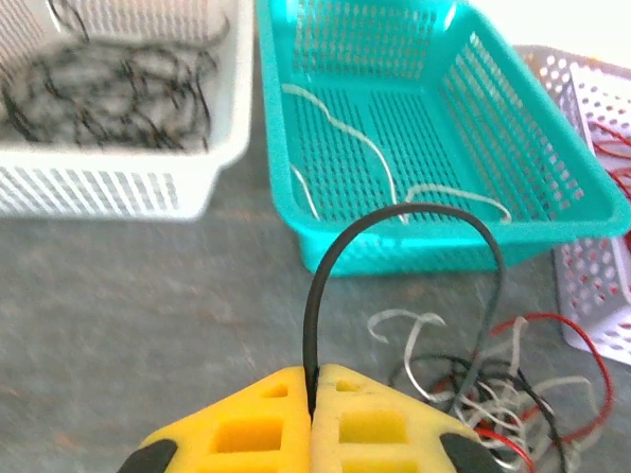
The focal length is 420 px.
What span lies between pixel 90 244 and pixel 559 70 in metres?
0.583

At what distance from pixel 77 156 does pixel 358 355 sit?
0.232m

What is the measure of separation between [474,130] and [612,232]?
20.8cm

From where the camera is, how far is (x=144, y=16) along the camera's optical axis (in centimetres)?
48.7

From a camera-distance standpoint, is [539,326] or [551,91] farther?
[551,91]

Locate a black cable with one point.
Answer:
(405, 208)

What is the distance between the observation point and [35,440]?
0.814ft

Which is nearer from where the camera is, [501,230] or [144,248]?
[501,230]

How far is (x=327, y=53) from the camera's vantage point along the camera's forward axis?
0.498 metres

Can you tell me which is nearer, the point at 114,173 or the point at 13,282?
the point at 114,173

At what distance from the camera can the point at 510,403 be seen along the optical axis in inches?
11.46

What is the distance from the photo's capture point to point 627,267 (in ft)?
1.328

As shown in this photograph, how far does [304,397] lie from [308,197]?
0.310 metres

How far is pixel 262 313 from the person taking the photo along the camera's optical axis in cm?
32.1

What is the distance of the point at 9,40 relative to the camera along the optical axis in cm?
41.5

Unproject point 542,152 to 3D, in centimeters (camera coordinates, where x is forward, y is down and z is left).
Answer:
(36.6, -7.5, -20.1)

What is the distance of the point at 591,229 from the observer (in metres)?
0.281

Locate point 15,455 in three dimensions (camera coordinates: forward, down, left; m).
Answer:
(0.243, 0.128, 0.176)
